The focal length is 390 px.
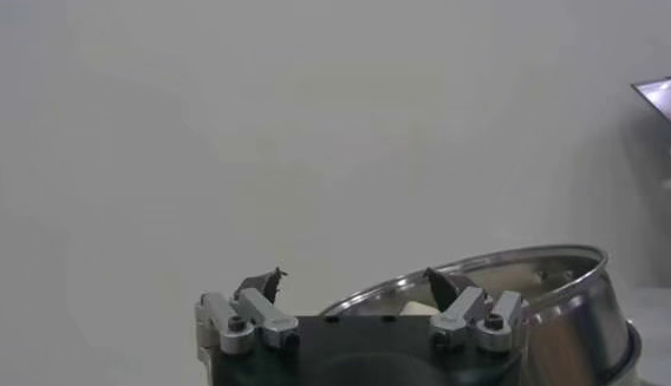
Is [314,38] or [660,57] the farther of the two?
[660,57]

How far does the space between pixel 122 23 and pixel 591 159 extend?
104.8cm

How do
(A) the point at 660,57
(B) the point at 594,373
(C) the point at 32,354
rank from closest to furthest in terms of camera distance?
(B) the point at 594,373 < (C) the point at 32,354 < (A) the point at 660,57

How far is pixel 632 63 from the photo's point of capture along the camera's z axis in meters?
1.04

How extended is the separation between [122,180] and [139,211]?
0.06m

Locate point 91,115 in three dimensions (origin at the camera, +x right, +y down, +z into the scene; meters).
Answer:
(-0.402, -0.128, 0.634)

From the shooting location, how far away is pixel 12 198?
0.59 metres

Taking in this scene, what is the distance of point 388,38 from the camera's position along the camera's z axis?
2.677 feet

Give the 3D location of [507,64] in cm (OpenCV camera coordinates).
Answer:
(40.3, -30.2, 91.3)

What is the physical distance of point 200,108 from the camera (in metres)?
0.69

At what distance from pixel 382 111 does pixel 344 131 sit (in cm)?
9.5

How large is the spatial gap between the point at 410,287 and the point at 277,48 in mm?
501

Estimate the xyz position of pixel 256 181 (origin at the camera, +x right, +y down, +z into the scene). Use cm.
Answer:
(-14.1, -2.1, 69.9)

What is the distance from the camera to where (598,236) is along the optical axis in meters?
0.91

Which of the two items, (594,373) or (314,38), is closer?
(594,373)

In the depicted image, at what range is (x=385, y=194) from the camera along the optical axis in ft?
2.54

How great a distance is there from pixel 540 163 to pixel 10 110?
103.1 centimetres

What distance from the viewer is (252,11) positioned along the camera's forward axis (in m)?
0.73

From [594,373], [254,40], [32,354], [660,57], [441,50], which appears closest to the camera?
[594,373]

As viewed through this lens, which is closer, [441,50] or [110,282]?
[110,282]

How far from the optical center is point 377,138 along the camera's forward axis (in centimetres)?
78.4

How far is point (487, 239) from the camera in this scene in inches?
32.68

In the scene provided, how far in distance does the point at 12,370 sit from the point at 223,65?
58.0 centimetres
